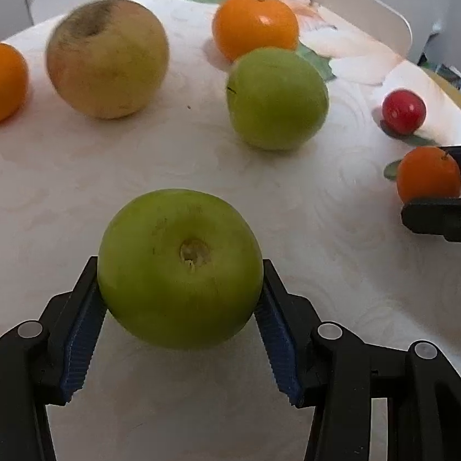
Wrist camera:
1. Would the small orange @ [249, 22] need a longer hook than the green apple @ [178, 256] to pull it in to the camera?
1: no 2: yes
2
2. Between the claim that the green apple is further left than the small orange @ [249, 22] and the claim that the small orange @ [249, 22] is further left than the green apple, which is mistaken, the first claim or the second claim?
1: the second claim 2: the first claim
1
3. Would the small orange @ [249, 22] have to move leftward in the image to sit directly above or below the green apple?
1: no 2: yes
2
4. If the camera may only move in a straight line, which of the green apple or the small orange @ [249, 22] is the longer trip to bump?
1: the green apple 2: the small orange
2
